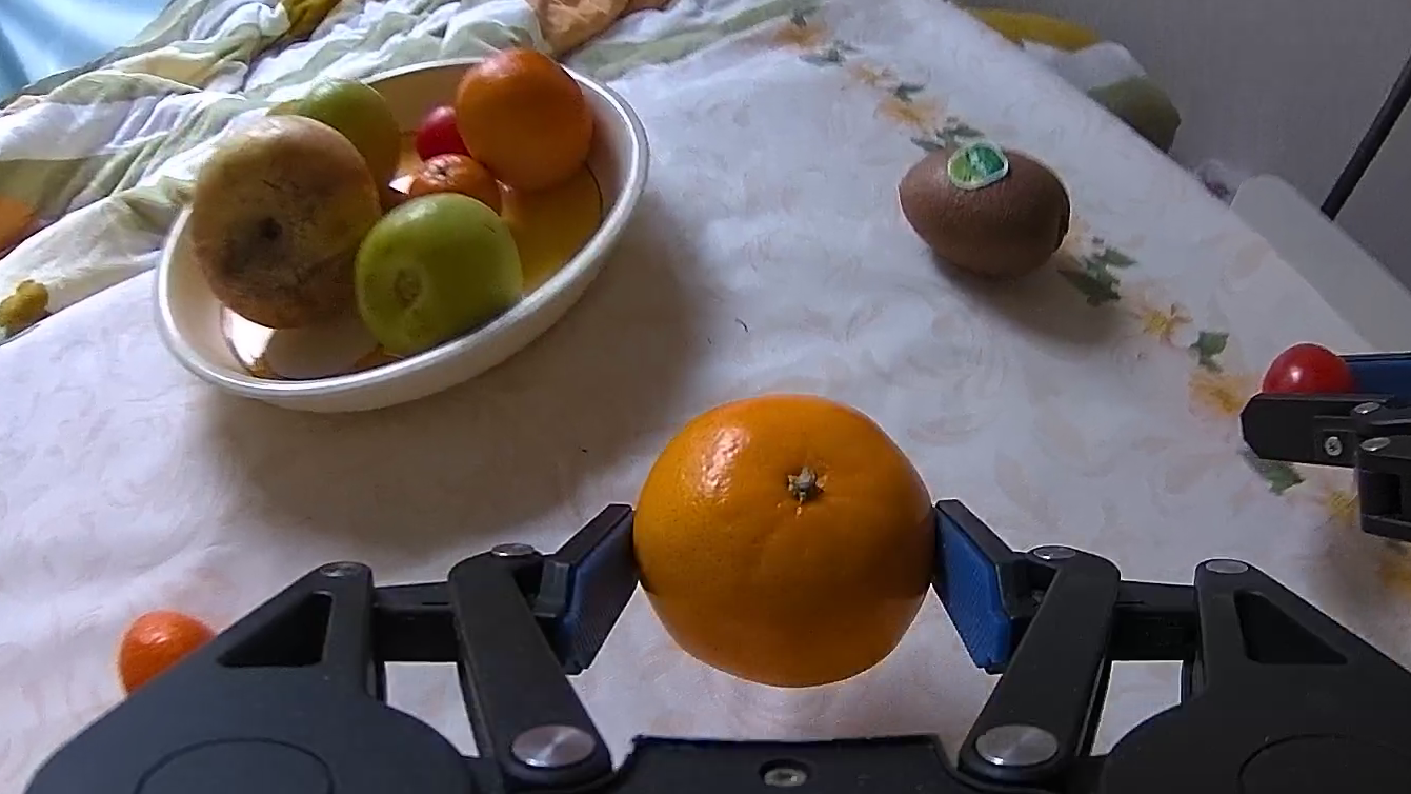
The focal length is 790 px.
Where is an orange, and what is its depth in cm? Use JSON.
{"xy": [785, 539], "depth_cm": 12.2}
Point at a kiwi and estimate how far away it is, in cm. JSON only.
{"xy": [985, 215], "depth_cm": 24.9}
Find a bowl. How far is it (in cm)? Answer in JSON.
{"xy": [575, 292], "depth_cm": 23.1}
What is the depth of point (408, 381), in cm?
19.6
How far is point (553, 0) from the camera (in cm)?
77.2
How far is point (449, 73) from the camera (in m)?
0.311
